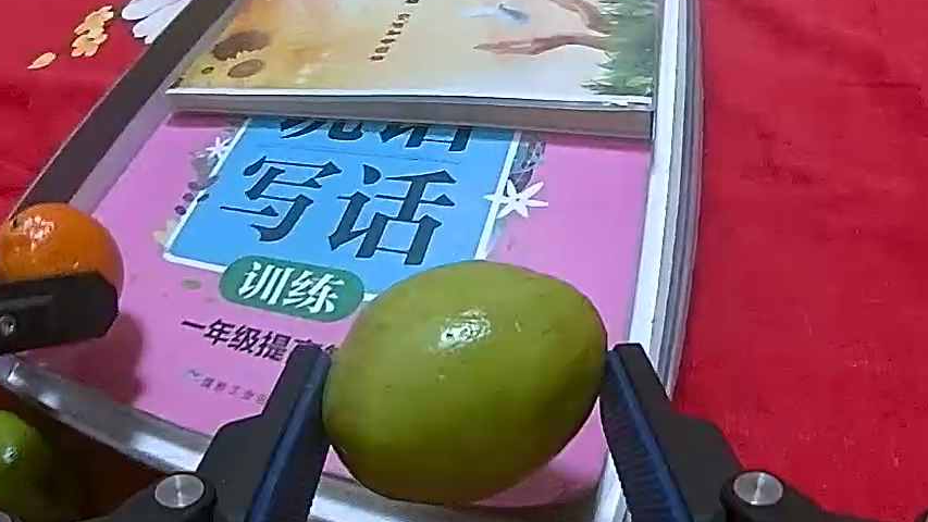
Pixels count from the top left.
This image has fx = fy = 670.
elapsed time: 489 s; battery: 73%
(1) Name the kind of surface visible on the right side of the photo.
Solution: It is a bright red cloth.
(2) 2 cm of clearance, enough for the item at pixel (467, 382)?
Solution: No.
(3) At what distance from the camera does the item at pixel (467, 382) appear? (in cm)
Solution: Approx. 9.8 cm.
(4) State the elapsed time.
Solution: The elapsed time is 489 seconds.
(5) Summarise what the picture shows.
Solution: A gripper holds a green fruit above books with Chinese writing, with an orange fruit to the left and a red cloth around them.
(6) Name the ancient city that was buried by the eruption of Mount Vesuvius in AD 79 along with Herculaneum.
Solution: Pompeii was buried along with Herculaneum.
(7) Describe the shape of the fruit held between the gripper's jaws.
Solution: Oval, slightly pointed
